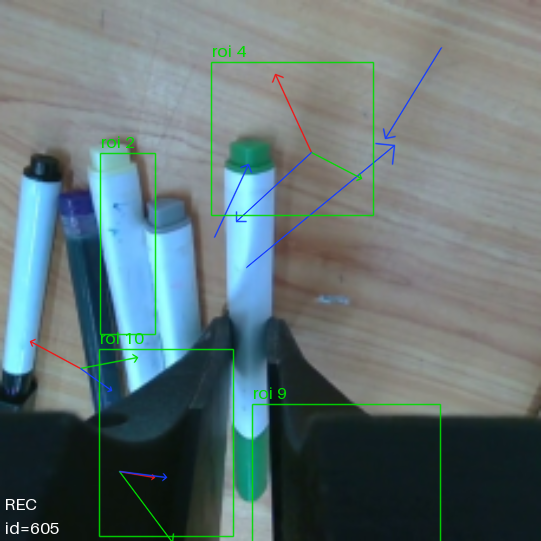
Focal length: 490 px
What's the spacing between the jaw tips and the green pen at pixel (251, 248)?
31 mm
